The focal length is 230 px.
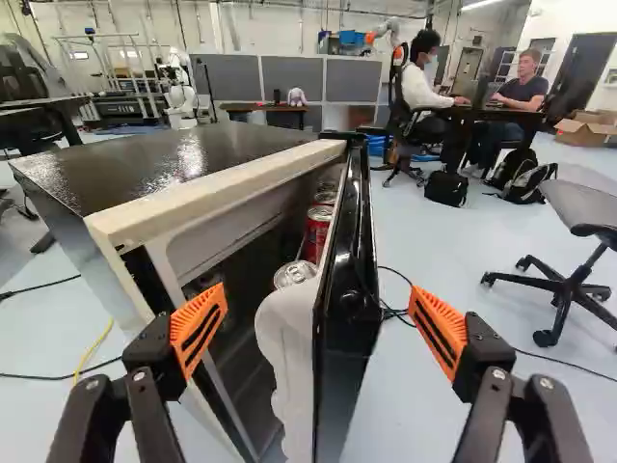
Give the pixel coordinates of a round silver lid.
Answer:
(294, 274)

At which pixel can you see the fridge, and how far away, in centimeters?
(164,169), 29.5 centimeters

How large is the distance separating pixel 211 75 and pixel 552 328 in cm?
369.1

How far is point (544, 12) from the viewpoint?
4.798 meters

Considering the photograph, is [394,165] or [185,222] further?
[394,165]

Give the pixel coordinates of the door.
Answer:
(346, 339)

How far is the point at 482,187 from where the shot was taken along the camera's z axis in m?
2.523

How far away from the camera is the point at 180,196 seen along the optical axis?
9.09 inches

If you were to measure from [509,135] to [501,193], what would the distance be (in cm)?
59.9

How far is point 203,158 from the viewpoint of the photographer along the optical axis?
1.117 ft

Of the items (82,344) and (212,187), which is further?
(82,344)

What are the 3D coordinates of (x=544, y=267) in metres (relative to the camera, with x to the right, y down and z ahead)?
(1.247, 0.151, 1.253)

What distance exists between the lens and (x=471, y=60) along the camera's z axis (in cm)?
608.2

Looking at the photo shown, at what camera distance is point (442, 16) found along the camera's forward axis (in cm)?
597.1

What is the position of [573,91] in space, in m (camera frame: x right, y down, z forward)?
(5.349, -3.137, 4.603)

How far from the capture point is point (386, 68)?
11.156 ft

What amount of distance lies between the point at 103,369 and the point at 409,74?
9.013ft

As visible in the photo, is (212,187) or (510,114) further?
(510,114)

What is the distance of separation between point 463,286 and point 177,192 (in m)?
1.427

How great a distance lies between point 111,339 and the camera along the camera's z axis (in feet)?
3.026
